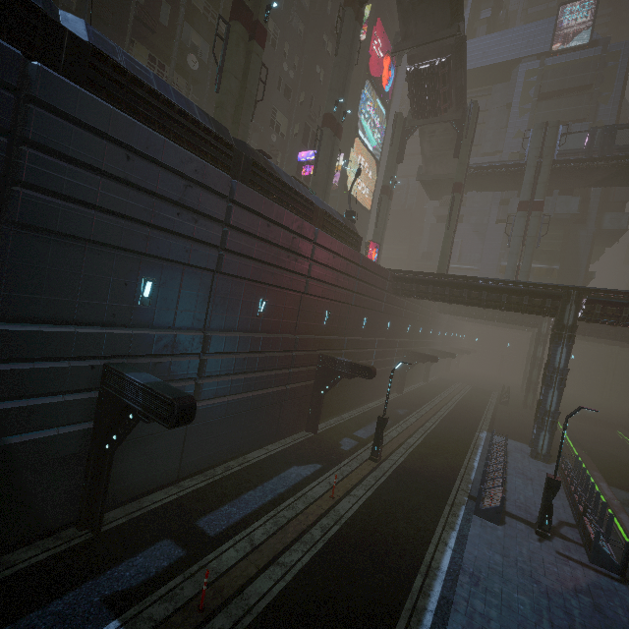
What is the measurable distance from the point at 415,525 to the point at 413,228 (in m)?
60.1

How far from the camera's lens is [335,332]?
69.5 feet

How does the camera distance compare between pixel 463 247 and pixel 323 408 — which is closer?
pixel 323 408

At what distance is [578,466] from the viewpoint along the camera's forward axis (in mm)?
19531

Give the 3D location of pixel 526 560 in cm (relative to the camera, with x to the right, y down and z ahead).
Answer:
(770, 895, 1143)

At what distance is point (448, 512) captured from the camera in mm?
13570

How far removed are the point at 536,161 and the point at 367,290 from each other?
24356 mm

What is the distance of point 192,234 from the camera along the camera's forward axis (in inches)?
427

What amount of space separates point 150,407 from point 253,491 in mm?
6852

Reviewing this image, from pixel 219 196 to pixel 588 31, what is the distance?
6384cm

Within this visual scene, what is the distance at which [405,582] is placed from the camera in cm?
948

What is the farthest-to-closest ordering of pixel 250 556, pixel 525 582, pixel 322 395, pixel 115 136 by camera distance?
1. pixel 322 395
2. pixel 525 582
3. pixel 250 556
4. pixel 115 136

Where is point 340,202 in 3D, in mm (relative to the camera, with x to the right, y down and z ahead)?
(3162, -13545, 38188)

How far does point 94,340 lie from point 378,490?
12846mm

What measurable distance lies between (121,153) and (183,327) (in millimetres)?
5776

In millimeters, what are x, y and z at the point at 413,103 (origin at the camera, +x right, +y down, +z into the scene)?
(9795, -20905, 31188)

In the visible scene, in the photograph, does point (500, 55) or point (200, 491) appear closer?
point (200, 491)

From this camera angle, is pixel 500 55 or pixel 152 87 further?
pixel 500 55

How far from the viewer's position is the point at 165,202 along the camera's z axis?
1012 centimetres

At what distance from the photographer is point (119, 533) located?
30.7 feet

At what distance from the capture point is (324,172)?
24188mm

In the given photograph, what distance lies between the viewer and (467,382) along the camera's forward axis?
170 feet

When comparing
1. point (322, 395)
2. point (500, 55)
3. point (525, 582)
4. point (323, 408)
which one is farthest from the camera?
point (500, 55)
